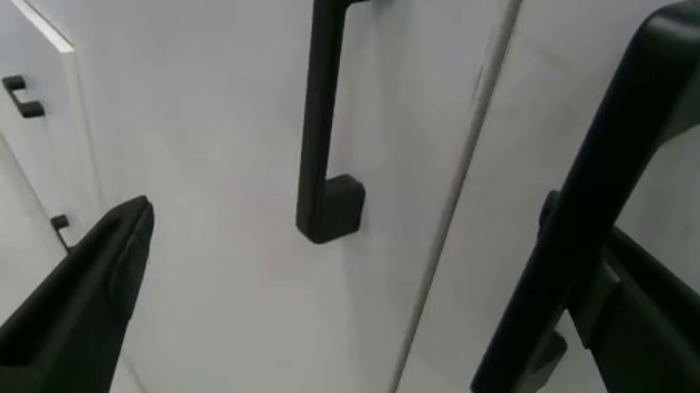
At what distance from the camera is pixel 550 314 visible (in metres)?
0.105

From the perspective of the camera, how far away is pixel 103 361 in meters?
0.092

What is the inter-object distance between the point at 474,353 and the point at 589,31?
93 millimetres

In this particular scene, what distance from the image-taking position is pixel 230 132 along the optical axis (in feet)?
0.772

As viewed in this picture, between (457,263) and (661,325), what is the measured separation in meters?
0.067

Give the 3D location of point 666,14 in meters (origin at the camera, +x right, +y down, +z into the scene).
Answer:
(0.048, -0.027, 0.082)

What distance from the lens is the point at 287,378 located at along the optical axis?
0.853ft

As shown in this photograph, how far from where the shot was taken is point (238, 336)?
30.0 centimetres

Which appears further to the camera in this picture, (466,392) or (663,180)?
(466,392)

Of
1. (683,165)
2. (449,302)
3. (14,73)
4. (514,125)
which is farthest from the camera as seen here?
(14,73)

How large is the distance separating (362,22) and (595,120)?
3.21 inches

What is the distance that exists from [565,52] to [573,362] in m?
0.075

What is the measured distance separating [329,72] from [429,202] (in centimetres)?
4.7

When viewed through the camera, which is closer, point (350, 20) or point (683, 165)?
point (683, 165)

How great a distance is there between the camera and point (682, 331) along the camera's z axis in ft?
0.286

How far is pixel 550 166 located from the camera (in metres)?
0.119

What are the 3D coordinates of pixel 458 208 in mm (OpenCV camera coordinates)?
(29, 4, 143)

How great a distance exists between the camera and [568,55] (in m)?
0.109

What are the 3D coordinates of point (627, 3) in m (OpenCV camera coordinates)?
(0.050, -0.035, 0.099)

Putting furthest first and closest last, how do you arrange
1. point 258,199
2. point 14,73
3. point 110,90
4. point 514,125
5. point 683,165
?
point 14,73
point 110,90
point 258,199
point 514,125
point 683,165

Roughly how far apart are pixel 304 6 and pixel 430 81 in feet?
0.185

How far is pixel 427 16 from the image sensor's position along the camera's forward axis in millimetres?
134

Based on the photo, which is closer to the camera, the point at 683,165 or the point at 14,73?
the point at 683,165
